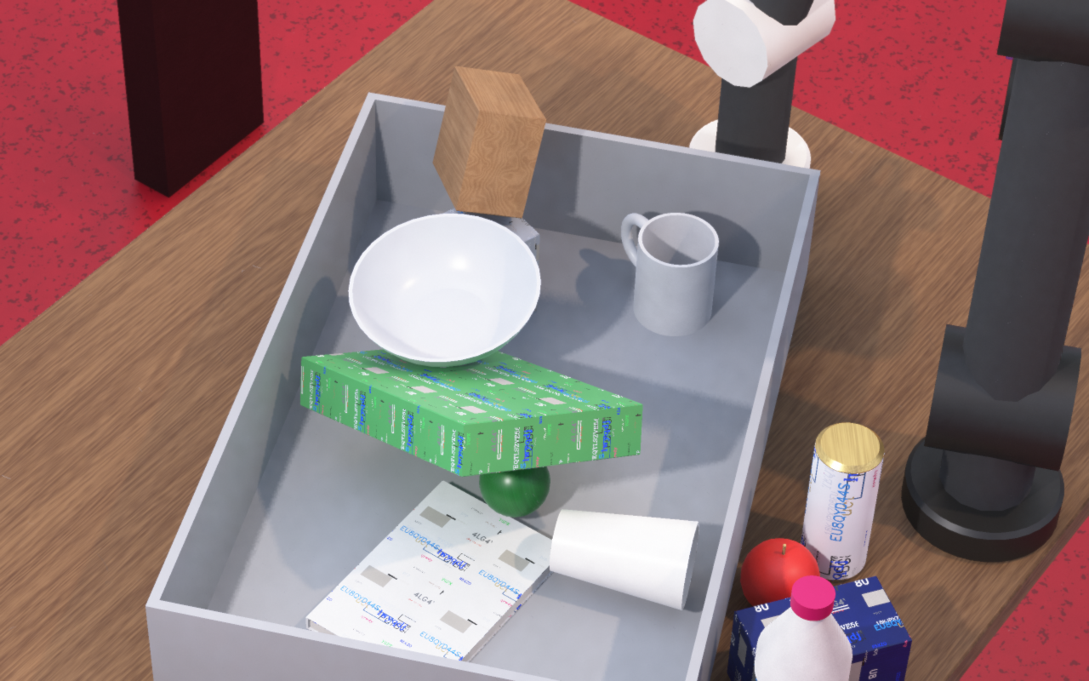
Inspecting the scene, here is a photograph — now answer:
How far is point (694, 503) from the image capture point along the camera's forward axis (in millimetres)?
2243

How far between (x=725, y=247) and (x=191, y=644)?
26.16 inches

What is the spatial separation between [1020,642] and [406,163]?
1.06 meters

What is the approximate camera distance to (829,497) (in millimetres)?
2124

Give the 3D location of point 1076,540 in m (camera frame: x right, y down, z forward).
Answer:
(0.622, 0.233, 3.230)

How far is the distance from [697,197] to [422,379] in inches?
14.22

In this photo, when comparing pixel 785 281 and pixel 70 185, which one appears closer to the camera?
pixel 785 281

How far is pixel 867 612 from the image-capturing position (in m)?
2.07

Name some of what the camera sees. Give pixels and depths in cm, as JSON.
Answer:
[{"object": "bowl", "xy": [444, 289], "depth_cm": 228.2}, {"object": "can", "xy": [842, 499], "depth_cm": 212.0}]

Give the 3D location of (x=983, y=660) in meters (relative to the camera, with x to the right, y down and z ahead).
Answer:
(0.491, 0.359, 3.097)

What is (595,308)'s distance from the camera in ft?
7.88

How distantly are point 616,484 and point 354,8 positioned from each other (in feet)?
5.82

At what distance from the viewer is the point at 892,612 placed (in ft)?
6.81

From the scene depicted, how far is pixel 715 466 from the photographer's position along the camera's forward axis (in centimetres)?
227.3

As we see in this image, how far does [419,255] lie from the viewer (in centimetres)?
228.4

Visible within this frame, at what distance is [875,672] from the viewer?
2070 millimetres

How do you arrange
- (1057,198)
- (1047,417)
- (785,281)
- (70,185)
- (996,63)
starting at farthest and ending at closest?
1. (996,63)
2. (70,185)
3. (785,281)
4. (1047,417)
5. (1057,198)

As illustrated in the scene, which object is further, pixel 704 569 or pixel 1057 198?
pixel 704 569
